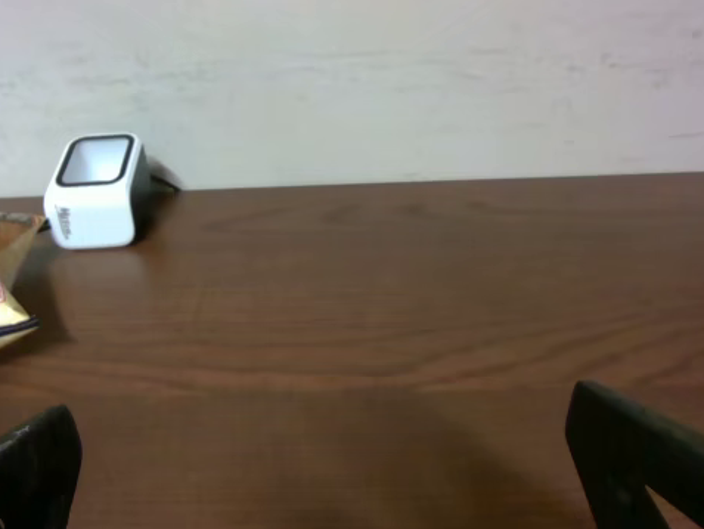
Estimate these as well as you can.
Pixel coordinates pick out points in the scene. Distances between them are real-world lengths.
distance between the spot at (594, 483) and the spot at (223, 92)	54 cm
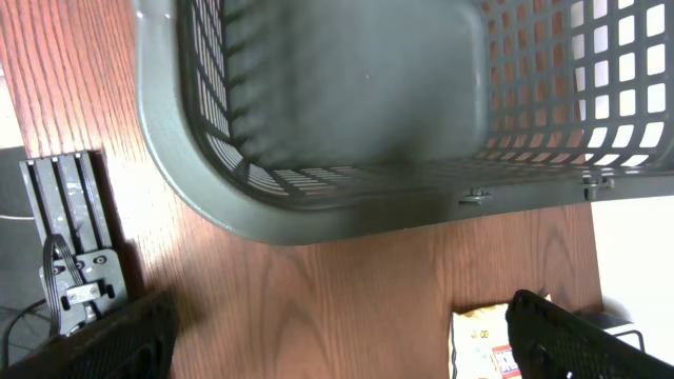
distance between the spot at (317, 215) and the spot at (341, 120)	27 cm
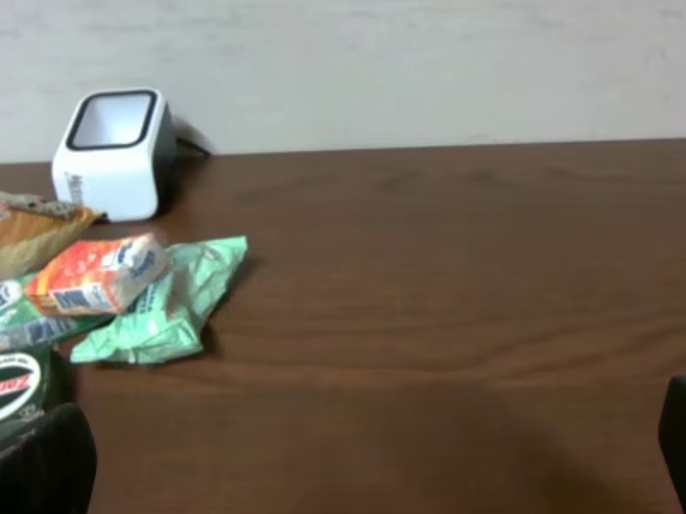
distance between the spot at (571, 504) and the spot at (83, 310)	28 cm
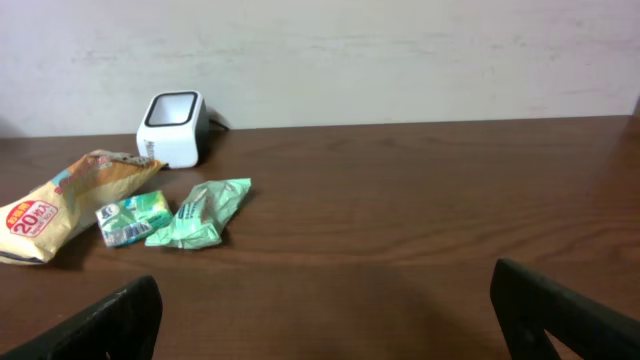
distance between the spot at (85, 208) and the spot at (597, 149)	70 cm
